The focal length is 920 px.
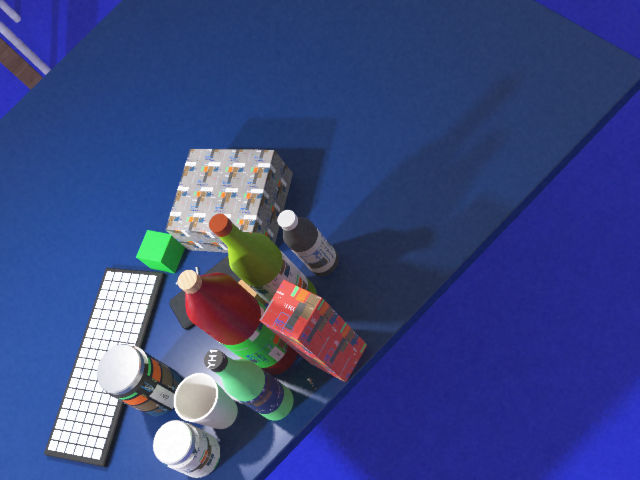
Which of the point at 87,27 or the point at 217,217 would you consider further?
the point at 87,27

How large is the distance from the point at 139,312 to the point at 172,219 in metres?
0.182

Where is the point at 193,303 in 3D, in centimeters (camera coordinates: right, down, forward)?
(-18.1, 9.1, 131.2)

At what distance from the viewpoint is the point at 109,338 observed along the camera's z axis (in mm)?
1659

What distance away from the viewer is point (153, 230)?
1751mm

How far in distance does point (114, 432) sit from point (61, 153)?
649 mm

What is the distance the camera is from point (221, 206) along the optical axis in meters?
1.604

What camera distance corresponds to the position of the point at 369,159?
64.69 inches

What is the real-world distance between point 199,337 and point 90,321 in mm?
229

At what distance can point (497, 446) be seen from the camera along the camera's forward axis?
2158 millimetres

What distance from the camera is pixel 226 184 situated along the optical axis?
63.83 inches

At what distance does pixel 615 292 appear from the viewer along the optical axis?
221.3 cm

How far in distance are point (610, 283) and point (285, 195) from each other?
0.969m

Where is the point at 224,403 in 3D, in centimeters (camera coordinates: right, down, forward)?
(-15.3, 26.1, 146.5)

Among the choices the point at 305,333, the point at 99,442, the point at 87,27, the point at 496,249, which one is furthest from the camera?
the point at 87,27

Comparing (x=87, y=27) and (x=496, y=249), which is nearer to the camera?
(x=496, y=249)

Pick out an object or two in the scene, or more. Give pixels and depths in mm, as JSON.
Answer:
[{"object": "keyboard", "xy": [83, 397], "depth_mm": 1625}, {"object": "jar", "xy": [138, 379], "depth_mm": 1462}]

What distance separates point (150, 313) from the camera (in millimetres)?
1655
